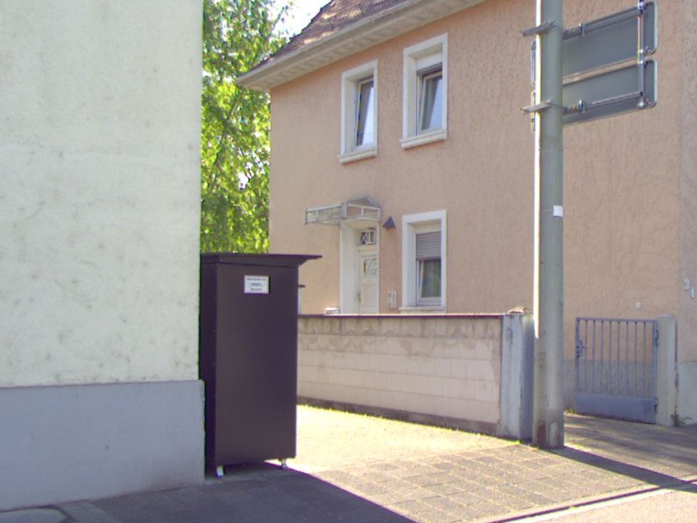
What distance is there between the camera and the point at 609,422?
11.3m

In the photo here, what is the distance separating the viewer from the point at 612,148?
1293 cm

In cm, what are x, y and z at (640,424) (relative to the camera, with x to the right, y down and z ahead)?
(411, 219, 1128)

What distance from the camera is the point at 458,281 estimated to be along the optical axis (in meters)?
15.6

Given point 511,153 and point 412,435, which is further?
point 511,153

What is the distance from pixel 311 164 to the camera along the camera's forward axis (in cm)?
1990

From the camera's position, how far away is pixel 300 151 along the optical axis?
20.3 m

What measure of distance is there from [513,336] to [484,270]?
5.28 metres

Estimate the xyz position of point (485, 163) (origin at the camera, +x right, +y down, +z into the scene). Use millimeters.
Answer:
(2527, -1709, 15182)

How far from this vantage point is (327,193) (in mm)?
19306

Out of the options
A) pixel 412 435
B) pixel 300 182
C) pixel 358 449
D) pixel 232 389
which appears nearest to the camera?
pixel 232 389

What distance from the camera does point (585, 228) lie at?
13.3 meters

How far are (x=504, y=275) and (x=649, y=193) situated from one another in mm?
3167

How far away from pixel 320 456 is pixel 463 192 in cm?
837

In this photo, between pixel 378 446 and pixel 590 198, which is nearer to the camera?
pixel 378 446

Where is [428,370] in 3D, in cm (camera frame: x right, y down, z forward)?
(110, 143, 1107)

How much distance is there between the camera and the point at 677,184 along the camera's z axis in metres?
11.9

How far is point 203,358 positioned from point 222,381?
305 millimetres

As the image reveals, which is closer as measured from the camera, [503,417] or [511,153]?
[503,417]

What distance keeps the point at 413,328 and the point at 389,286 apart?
5.98 metres

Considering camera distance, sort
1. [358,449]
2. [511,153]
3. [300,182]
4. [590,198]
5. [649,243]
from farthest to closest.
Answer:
[300,182]
[511,153]
[590,198]
[649,243]
[358,449]

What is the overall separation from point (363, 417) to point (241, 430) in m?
4.04

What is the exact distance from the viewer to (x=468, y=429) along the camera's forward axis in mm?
10068
